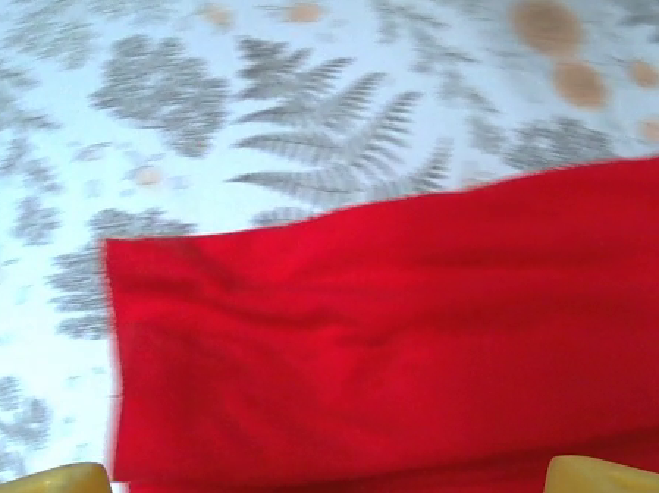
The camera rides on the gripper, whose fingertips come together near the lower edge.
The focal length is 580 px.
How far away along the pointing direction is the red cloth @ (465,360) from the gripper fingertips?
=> 11.0 cm
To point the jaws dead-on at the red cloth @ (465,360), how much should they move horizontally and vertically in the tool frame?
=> 5.3 cm right, 5.0 cm down
